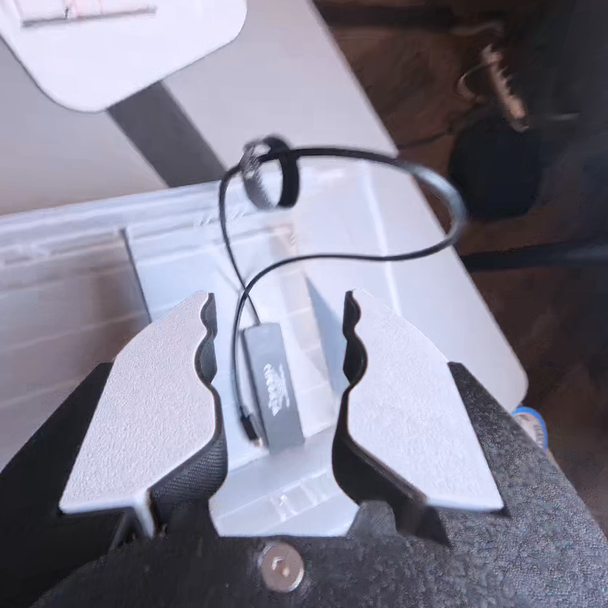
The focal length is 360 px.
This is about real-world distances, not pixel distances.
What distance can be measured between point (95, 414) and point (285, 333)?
23.6cm

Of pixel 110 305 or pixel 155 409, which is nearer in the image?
pixel 155 409

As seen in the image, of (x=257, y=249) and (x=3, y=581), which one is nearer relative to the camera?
(x=3, y=581)

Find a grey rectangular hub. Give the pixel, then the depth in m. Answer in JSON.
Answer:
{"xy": [273, 389], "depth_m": 0.292}

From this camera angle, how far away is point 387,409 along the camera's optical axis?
80 millimetres

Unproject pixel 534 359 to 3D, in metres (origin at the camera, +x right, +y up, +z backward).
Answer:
(0.926, -0.235, -1.519)

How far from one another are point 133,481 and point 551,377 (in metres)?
1.844

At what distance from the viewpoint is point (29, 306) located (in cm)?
23.4

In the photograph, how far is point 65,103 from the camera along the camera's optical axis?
24.0cm

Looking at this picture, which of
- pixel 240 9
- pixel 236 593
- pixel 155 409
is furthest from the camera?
pixel 240 9

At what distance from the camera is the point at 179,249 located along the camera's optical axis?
274mm

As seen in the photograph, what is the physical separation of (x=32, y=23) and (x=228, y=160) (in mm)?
148

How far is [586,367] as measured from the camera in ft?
5.380

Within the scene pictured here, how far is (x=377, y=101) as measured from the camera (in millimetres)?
1214

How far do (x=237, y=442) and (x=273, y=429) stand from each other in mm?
33

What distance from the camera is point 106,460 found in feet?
0.211

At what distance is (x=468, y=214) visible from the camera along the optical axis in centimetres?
136.1

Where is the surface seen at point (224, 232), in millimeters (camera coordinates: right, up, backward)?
(-60, 50, -256)
